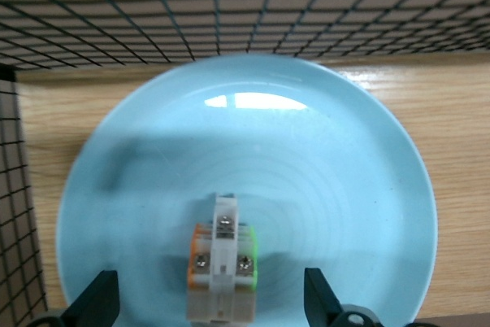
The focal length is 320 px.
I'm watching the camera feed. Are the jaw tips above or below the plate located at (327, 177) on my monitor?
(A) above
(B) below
(B)
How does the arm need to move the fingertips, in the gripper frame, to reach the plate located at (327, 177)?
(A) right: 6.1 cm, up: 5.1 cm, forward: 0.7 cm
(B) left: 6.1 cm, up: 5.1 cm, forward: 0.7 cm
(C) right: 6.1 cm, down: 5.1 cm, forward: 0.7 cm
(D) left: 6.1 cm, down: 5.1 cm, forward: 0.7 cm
(A)
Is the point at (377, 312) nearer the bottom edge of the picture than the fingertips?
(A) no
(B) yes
(B)
